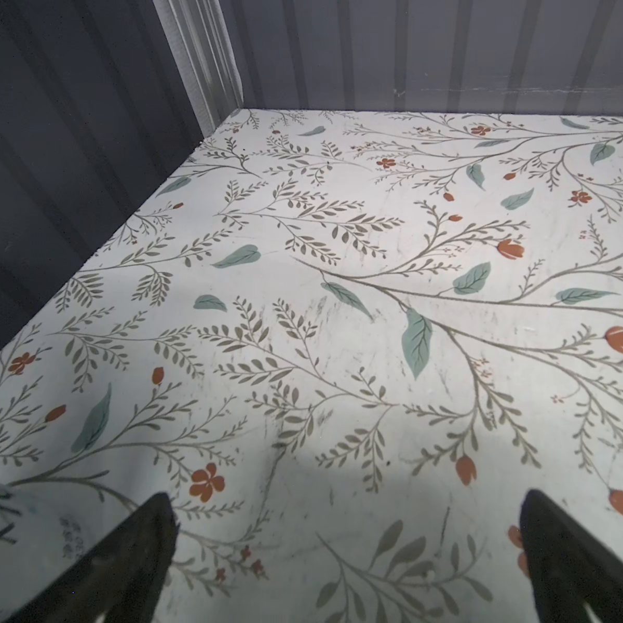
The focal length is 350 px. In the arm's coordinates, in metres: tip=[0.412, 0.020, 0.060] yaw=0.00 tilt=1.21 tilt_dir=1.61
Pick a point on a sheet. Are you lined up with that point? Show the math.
Sheet: at (405, 316)
Where the gripper would land if it went straight down: (355, 550)
Gap right in the picture ~ 0.030 m
Gap up in the picture ~ 0.101 m
Picture right, in the arm's axes = (cos(yaw), sin(yaw)) = (cos(0.00), sin(0.00)) = (1.000, 0.000)
Picture up, in the arm's axes = (-sin(yaw), cos(yaw)) = (0.000, 1.000)
Move = gap right * picture right + gap up * picture up = 0.030 * (1.000, 0.000) + 0.101 * (0.000, 1.000) = (0.030, 0.101) m
Target = tip + move = (0.412, 0.020) + (0.030, 0.101) = (0.442, 0.121) m
Distance to move = sqrt(0.030**2 + 0.101**2) = 0.105 m
Lined up (within 0.02 m)? 0.105 >= 0.02, so no
